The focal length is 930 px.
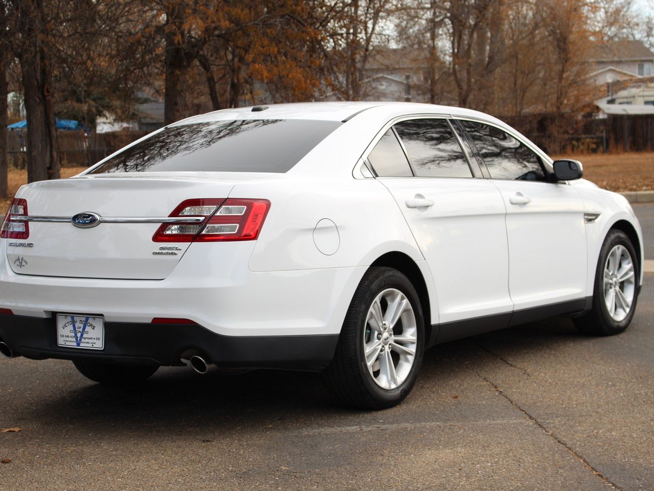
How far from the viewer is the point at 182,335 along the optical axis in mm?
4228

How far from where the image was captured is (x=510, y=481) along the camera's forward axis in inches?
150

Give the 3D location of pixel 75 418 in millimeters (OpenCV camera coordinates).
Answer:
(-1311, 903, 4846)

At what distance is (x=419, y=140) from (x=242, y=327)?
1.89 metres

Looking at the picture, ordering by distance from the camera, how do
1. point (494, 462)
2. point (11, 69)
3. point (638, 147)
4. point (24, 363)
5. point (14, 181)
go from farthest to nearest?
point (638, 147)
point (14, 181)
point (11, 69)
point (24, 363)
point (494, 462)

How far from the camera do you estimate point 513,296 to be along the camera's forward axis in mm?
5821

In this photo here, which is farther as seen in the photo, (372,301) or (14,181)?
(14,181)

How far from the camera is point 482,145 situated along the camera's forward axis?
6.04 meters

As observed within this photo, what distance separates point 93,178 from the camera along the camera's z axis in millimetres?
4606

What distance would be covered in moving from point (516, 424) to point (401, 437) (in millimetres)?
617

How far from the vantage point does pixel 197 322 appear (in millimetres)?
4198

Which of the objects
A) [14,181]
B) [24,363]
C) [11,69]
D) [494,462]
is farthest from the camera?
[14,181]

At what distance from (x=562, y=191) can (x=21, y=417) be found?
379 centimetres

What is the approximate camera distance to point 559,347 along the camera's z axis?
258 inches

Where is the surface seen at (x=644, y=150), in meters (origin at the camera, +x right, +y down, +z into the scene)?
(13.86, -4.15, 40.96)

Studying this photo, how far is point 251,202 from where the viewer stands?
14.1ft

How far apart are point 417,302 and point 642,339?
246 cm

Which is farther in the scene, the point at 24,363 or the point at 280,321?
the point at 24,363

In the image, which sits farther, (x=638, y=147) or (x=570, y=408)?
(x=638, y=147)

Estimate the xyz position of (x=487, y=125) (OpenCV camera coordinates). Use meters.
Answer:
(1.06, -0.79, 6.20)

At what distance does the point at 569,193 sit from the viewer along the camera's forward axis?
6.47 meters

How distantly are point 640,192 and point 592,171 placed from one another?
30.4 feet

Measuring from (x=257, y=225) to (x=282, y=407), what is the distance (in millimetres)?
1215
